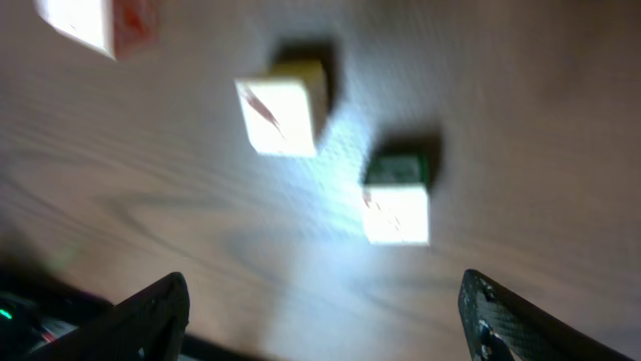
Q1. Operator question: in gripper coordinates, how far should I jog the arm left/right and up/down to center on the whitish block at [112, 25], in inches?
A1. 3.4 inches left and 2.9 inches up

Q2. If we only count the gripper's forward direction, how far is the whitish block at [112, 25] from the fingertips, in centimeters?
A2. about 7.6 centimeters

